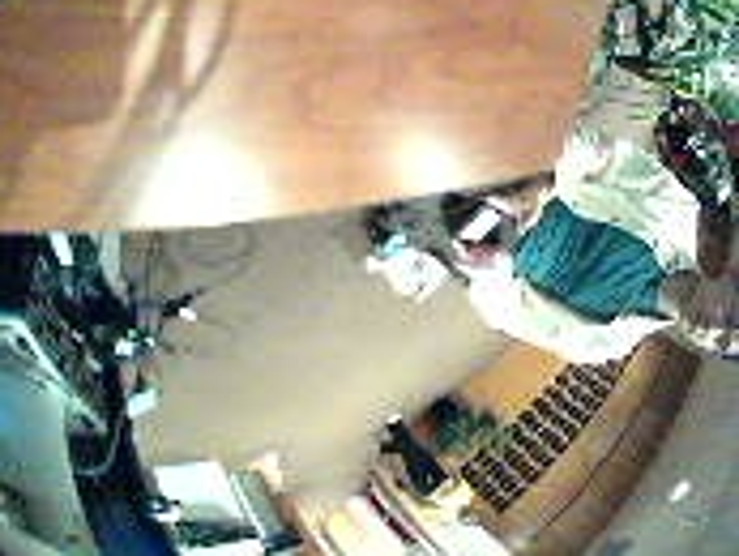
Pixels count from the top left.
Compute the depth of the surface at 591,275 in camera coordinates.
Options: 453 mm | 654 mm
654 mm
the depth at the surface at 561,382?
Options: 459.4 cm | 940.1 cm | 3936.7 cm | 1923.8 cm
459.4 cm
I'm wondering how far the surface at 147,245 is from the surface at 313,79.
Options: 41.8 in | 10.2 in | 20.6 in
41.8 in
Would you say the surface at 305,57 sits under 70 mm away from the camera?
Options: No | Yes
No
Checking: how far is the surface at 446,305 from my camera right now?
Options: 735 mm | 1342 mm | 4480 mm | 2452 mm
2452 mm
